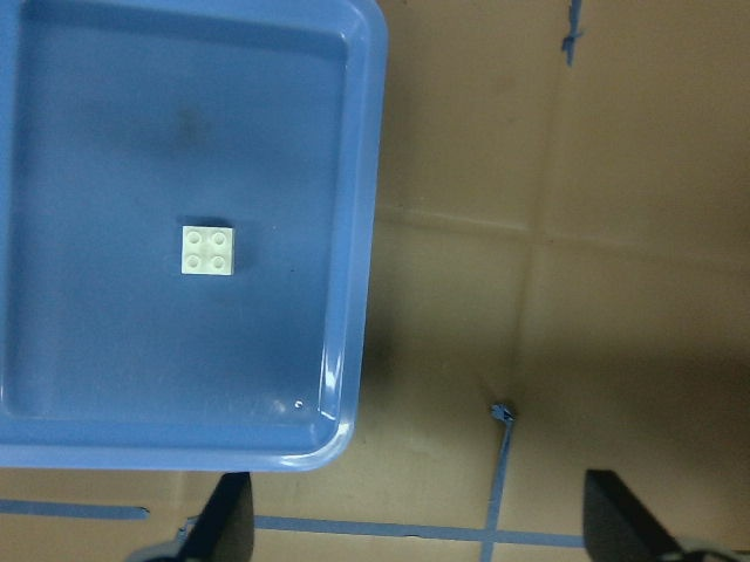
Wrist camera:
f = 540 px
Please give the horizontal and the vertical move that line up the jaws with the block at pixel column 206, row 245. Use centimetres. 13.6 centimeters to the left and 5.8 centimeters up
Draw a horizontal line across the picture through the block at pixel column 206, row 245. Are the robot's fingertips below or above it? below
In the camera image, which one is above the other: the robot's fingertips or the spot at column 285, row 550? the robot's fingertips
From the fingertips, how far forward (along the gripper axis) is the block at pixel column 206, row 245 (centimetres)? roughly 23.3 centimeters
